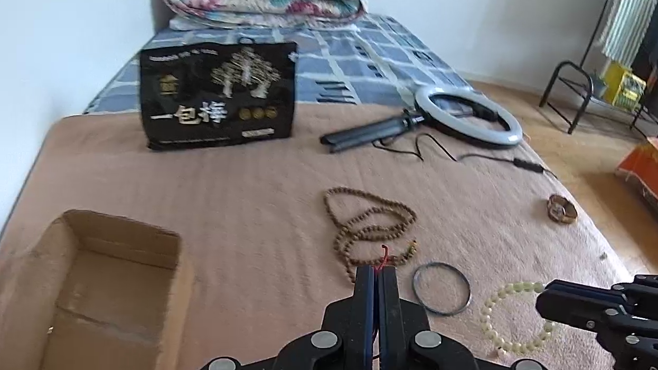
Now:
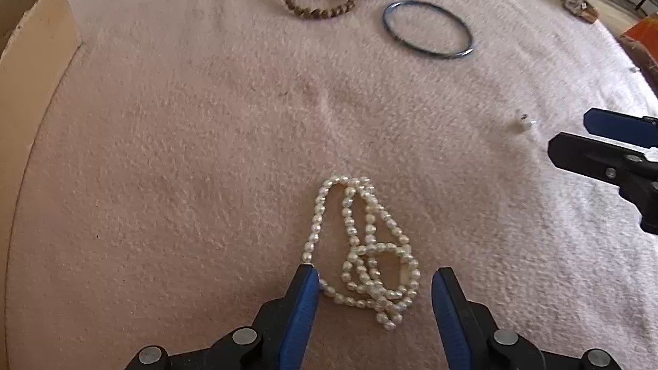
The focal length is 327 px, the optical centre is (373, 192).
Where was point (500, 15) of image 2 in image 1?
[493, 256]
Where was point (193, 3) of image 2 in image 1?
[282, 266]
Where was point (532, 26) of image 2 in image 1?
[517, 257]
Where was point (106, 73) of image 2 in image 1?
[230, 318]
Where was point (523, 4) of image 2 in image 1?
[512, 233]
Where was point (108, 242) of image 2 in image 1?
out of view
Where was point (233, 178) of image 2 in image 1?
out of view
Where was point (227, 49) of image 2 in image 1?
[317, 317]
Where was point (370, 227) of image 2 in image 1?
out of view
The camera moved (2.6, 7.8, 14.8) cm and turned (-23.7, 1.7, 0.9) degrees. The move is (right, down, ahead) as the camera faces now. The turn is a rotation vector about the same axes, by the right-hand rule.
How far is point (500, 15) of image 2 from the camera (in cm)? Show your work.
In image 1: (493, 256)
Lens distortion: too large to triangulate
Depth by eye: about 25.6 cm
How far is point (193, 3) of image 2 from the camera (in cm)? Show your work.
In image 1: (282, 266)
Lens distortion: too large to triangulate
Depth by eye: about 18.2 cm
